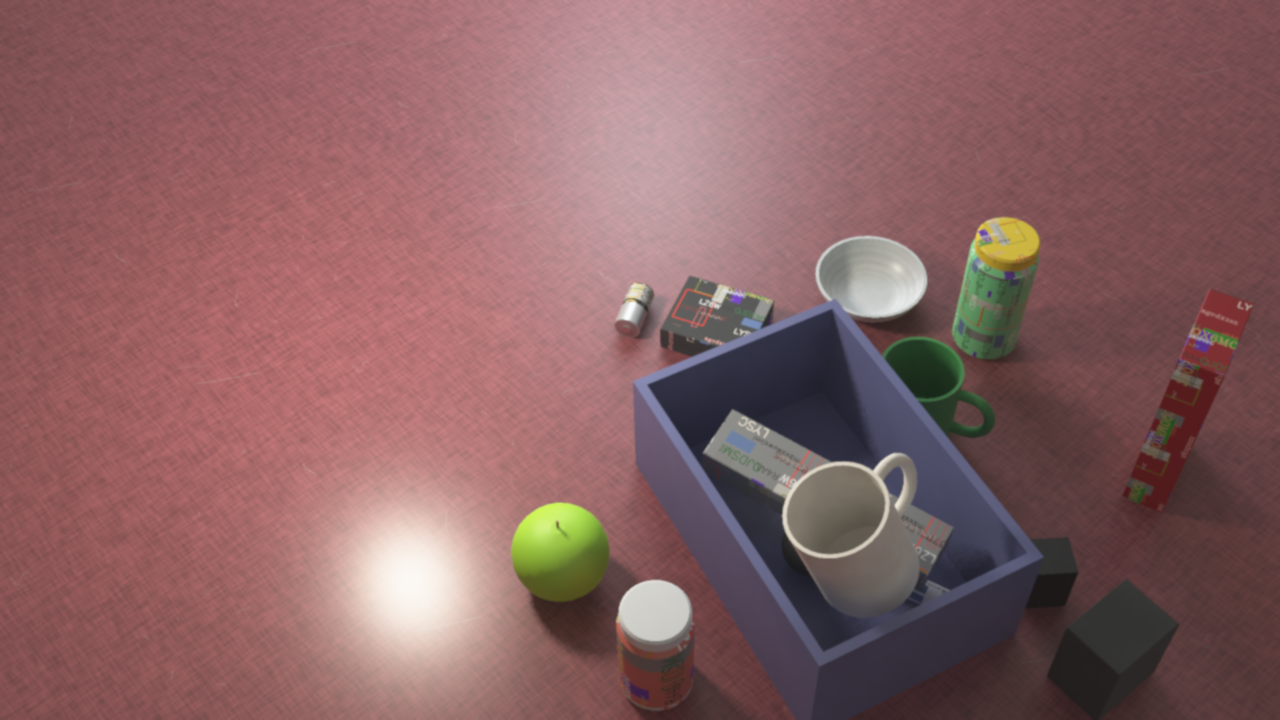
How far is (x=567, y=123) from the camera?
1629 millimetres

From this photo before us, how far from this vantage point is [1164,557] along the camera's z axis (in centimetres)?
126.2

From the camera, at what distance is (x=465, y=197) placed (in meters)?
1.557

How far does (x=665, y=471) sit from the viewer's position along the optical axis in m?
1.252

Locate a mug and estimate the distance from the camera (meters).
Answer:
(847,521), 1.165 meters

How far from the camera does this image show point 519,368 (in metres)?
1.407

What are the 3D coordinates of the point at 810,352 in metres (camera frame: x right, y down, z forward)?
(0.153, -0.007, 1.323)

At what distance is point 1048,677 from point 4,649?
2.820 feet

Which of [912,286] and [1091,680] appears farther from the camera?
[912,286]

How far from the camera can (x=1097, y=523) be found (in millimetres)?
1285

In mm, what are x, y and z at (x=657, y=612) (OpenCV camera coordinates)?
(13, 190, 1110)

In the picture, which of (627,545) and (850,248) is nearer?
(627,545)

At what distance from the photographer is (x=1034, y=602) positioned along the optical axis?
48.25 inches

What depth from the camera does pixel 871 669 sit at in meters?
1.121

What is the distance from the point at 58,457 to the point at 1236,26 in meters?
1.368

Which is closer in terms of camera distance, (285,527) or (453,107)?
(285,527)

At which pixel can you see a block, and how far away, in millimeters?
(1053, 573), 1191 millimeters

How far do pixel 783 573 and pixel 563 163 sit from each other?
1.822 ft

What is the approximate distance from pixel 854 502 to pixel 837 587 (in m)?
0.077
